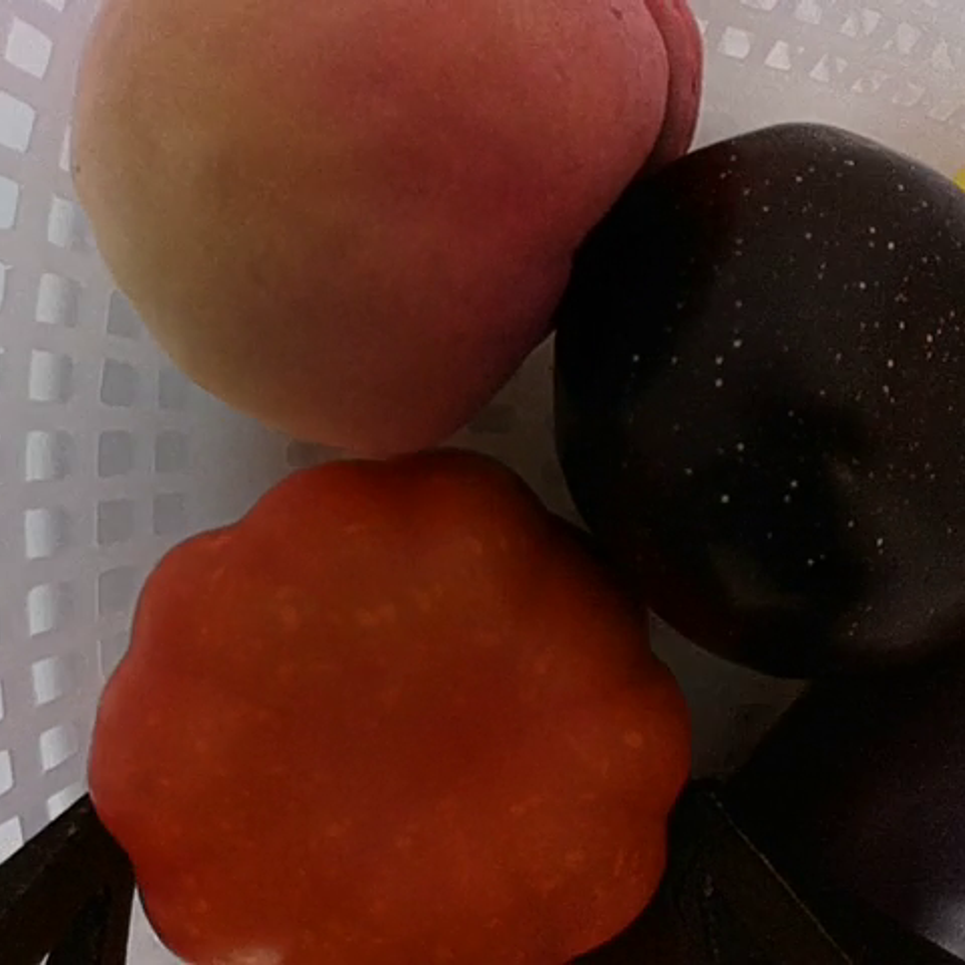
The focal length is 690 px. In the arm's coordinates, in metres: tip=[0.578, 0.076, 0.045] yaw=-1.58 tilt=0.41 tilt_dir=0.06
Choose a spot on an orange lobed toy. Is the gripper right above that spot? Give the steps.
Orange lobed toy: pixel (399, 724)
Spot straight below the gripper: (399, 836)
Gap right in the image ≈ 0.000 m
Gap up in the image ≈ 0.022 m
Image right, in the arm's axes = (cos(yaw), sin(yaw)) = (cos(-1.58), sin(-1.58)) = (-0.009, -1.000)
Image up, in the arm's axes = (-sin(yaw), cos(yaw)) = (1.000, -0.009)
Move = gap right × image right + gap up × image up = 0.000 × (-0.009, -1.000) + 0.022 × (1.000, -0.009) = (0.022, 0.000) m
New position = tip + move = (0.578, 0.076) + (0.022, 0.000) = (0.600, 0.076) m
Length of the move = √(0.022² + 0.000²) = 0.022 m
Lined up (within 0.02 m)? 0.022 ≥ 0.02, so no
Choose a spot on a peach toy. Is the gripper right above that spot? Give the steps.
Peach toy: pixel (378, 181)
Spot straight below the gripper: (399, 836)
Gap right in the image ≈ 0.000 m
Gap up in the image ≈ 0.082 m
Image right, in the arm's axes = (cos(yaw), sin(yaw)) = (cos(-1.58), sin(-1.58)) = (-0.009, -1.000)
Image up, in the arm's axes = (-sin(yaw), cos(yaw)) = (1.000, -0.009)
Move = gap right × image right + gap up × image up = 0.000 × (-0.009, -1.000) + 0.082 × (1.000, -0.009) = (0.082, -0.001) m
New position = tip + move = (0.578, 0.076) + (0.082, -0.001) = (0.660, 0.075) m
Length of the move = √(0.082² + (-0.001)²) = 0.082 m
Lined up (within 0.02 m)? 0.082 ≥ 0.02, so no
